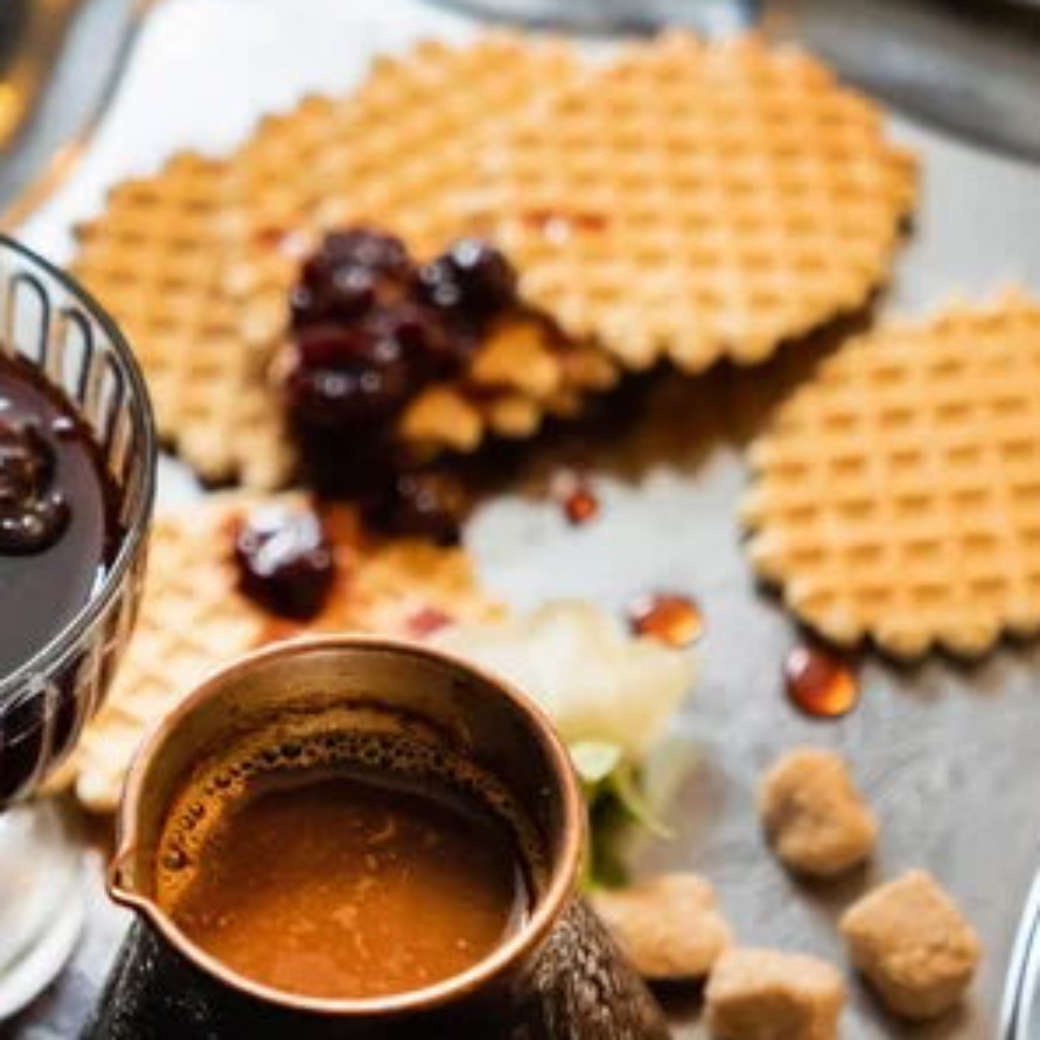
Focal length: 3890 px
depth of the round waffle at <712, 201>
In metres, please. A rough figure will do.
0.62 m
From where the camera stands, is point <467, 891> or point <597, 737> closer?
point <467, 891>
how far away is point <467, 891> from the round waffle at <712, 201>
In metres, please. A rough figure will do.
0.19 m
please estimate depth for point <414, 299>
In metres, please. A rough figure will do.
0.60 m
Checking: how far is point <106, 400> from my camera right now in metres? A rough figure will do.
0.53 m
